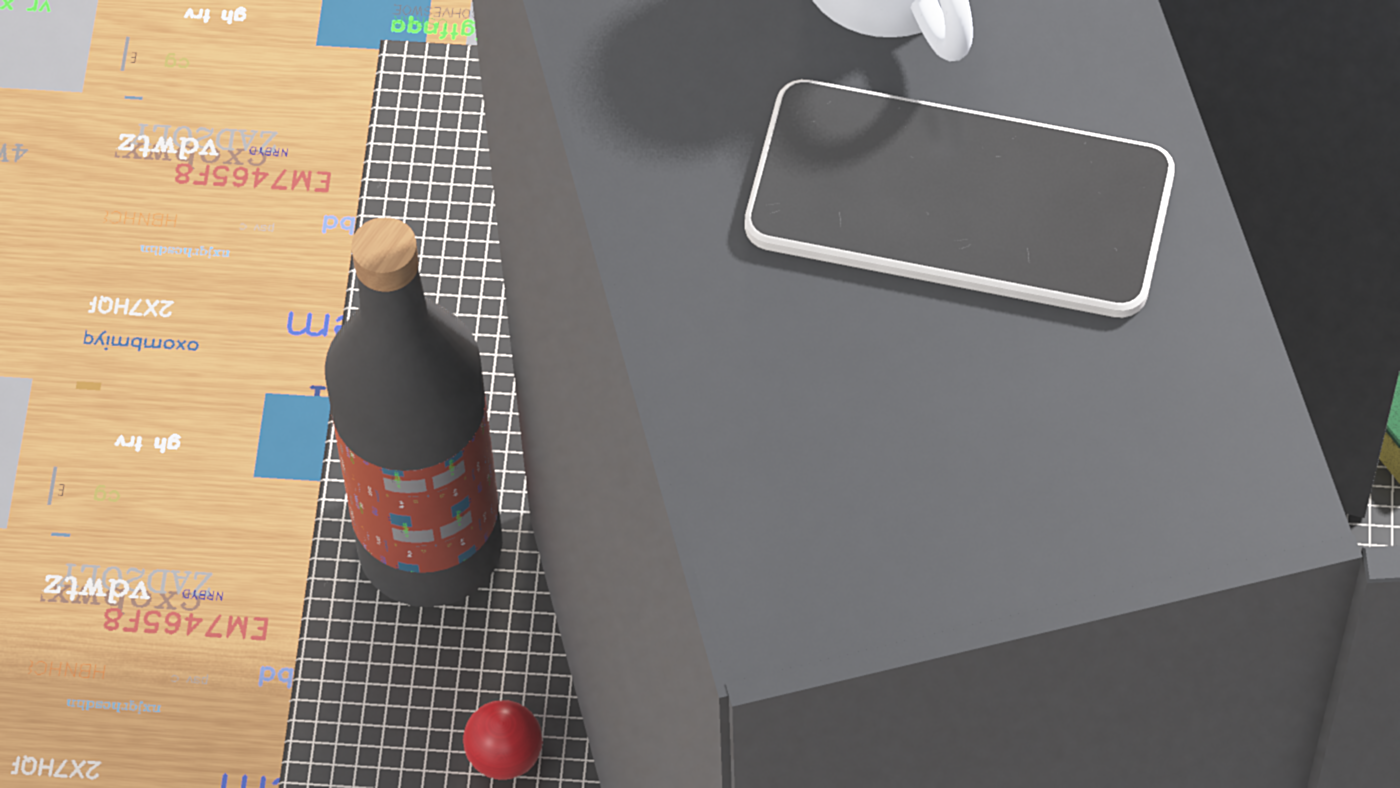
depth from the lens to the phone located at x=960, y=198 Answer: 5.4 feet.
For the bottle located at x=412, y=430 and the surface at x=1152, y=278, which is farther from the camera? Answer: The bottle located at x=412, y=430.
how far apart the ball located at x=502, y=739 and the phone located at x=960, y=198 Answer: 2.3 feet.
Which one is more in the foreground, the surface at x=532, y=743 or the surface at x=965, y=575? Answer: The surface at x=965, y=575.
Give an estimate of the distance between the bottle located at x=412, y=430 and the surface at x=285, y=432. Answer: 3.0 feet.
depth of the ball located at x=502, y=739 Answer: 7.4 feet.
